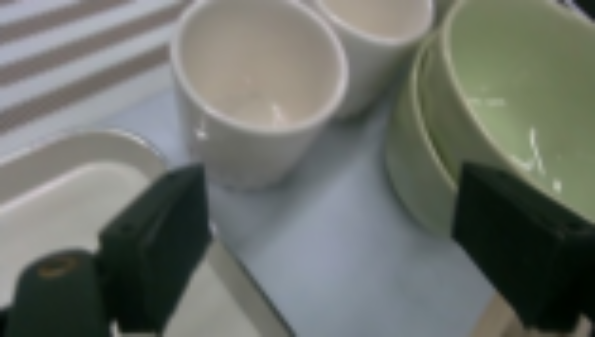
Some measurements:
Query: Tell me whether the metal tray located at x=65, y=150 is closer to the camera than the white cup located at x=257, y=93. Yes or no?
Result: yes
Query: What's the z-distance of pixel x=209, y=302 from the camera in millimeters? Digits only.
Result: 141
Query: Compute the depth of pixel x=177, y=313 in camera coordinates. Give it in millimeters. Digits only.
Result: 137
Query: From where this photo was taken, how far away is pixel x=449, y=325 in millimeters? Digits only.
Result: 170
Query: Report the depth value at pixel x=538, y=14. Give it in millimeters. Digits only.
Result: 161
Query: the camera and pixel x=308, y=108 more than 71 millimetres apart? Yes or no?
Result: yes
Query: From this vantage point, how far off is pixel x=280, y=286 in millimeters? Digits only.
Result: 155
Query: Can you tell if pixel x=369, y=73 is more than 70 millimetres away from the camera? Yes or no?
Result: yes
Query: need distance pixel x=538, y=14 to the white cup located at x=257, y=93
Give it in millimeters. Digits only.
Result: 146
